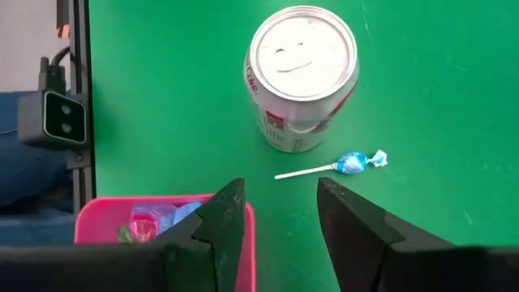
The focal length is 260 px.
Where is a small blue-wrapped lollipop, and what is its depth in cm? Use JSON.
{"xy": [352, 163], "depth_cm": 22.5}
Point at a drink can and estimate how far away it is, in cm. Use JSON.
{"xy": [302, 62], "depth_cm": 13.1}
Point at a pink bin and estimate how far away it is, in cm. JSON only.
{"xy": [105, 213], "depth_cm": 20.1}
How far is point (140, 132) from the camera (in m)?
0.267
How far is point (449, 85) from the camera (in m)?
0.244
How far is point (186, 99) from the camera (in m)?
0.269
